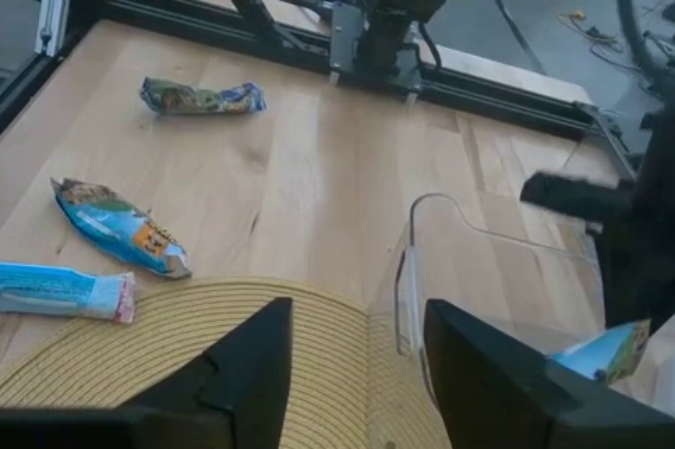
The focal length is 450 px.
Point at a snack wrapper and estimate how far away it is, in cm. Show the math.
Pixel: (117, 227)
Edges: (105, 250), (134, 208)
Span in the image = sqrt((134 - 105)^2 + (250 - 208)^2) = 51 px
Physical span ≈ 3.8 cm
Depth = focal length * physical span / span in the image = 450 * 3.8 / 51 = 33.5 cm
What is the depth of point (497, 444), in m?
0.07
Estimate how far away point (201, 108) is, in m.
0.46
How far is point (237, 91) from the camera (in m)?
0.48
